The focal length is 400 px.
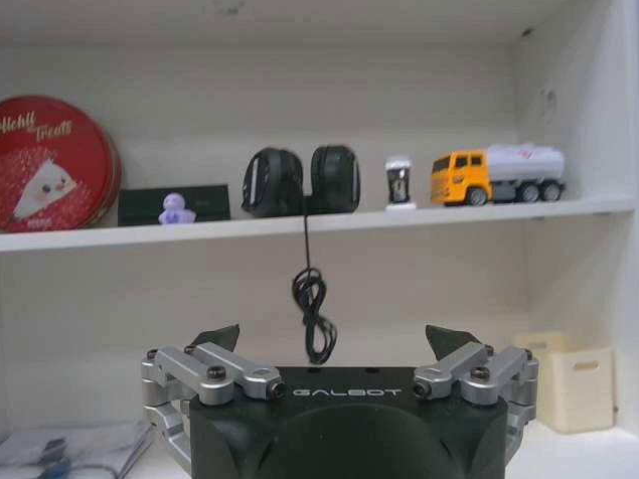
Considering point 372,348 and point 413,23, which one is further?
point 372,348

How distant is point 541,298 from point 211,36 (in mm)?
759

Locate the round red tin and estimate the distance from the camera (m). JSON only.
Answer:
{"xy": [52, 164], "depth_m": 0.590}

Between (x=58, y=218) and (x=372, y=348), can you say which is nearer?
(x=58, y=218)

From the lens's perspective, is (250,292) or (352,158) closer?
(352,158)

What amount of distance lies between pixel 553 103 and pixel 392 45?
0.30 metres

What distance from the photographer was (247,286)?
0.71 meters

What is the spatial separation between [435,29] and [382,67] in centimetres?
10.8

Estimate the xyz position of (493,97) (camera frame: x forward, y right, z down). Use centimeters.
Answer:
(77.4, 34.0, -27.8)

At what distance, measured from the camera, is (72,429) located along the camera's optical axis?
0.65 meters

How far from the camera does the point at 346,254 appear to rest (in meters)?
0.73

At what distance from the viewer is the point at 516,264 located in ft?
2.57

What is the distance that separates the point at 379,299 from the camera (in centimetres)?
74.3

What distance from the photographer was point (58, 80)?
660 mm

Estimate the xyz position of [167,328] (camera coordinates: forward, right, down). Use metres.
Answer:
(0.687, -0.267, 0.157)

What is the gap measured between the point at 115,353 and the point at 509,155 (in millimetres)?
722

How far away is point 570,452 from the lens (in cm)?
54.2

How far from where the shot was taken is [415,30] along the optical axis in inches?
27.13
